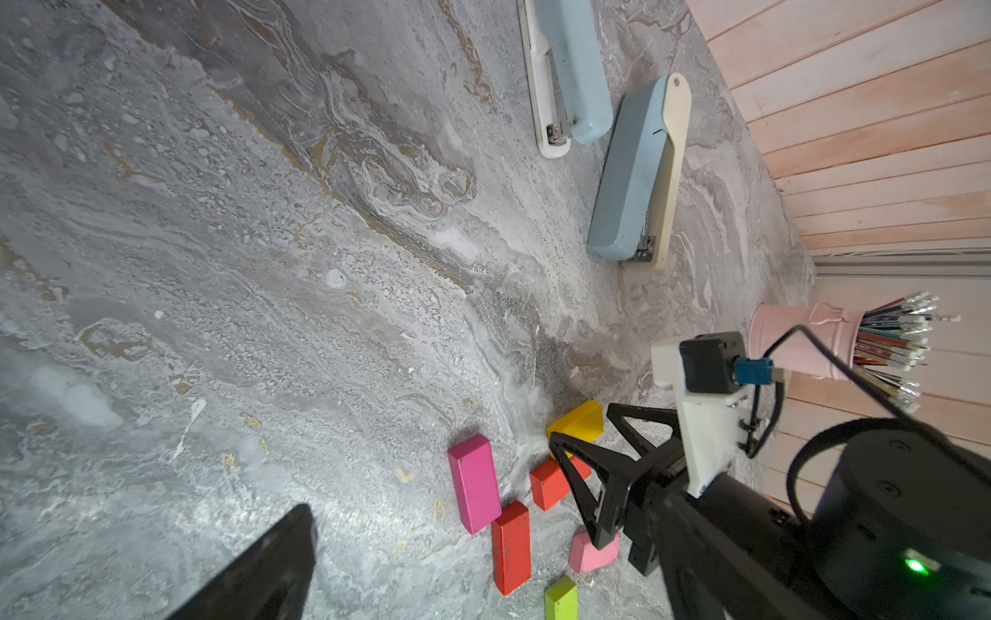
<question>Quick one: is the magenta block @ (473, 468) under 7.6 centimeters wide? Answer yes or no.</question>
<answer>Yes</answer>
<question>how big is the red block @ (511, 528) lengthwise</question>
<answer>6.5 centimeters</answer>
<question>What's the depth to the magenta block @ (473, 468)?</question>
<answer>24.2 centimeters</answer>
